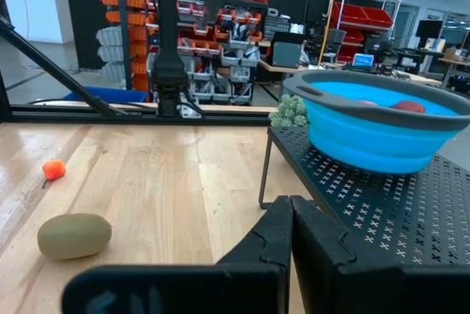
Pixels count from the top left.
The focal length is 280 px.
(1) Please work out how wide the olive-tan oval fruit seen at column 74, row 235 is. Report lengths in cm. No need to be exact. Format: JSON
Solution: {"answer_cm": 5}
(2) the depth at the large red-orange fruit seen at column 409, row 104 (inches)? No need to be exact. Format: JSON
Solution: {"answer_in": 14}
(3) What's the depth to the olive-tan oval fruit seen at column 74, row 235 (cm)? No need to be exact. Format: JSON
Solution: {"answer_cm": 31}
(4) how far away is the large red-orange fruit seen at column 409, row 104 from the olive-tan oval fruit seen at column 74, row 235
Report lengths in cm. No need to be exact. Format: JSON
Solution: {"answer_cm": 42}
